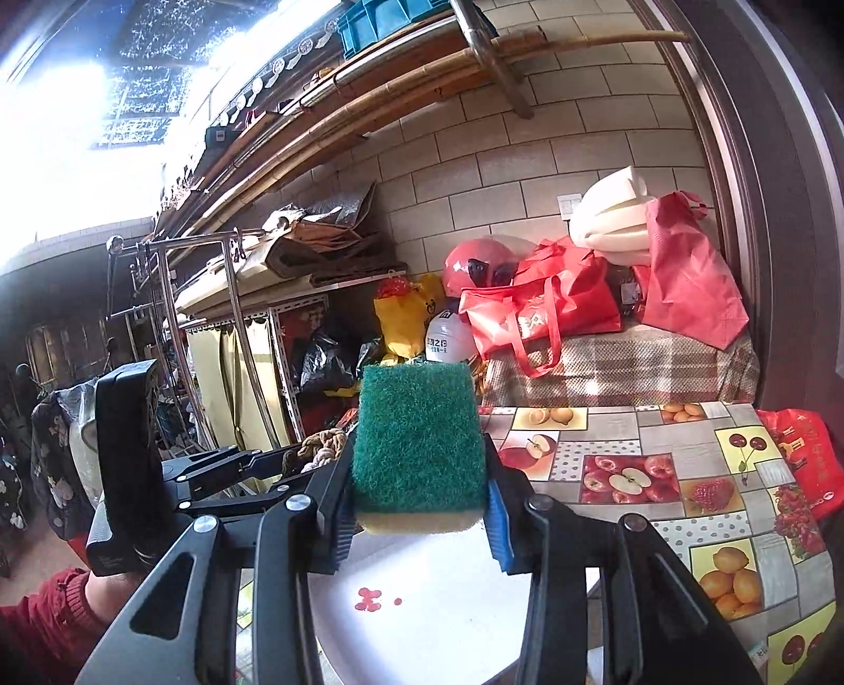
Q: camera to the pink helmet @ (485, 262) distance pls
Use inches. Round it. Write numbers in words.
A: Thirty-five inches.
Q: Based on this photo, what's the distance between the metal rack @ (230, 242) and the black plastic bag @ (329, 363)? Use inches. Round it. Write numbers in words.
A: Twenty-one inches.
